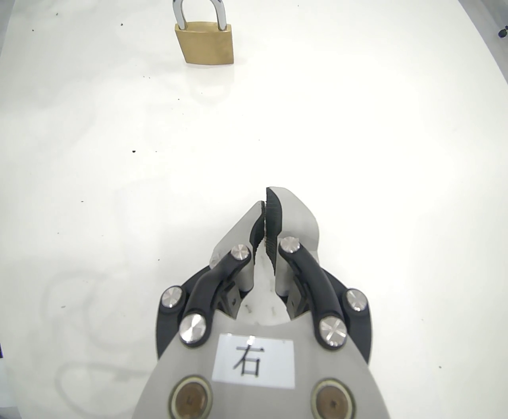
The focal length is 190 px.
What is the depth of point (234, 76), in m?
0.17
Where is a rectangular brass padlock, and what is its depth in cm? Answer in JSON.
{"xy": [204, 43], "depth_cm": 15.7}
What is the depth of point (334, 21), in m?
0.19
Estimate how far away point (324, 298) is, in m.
0.07
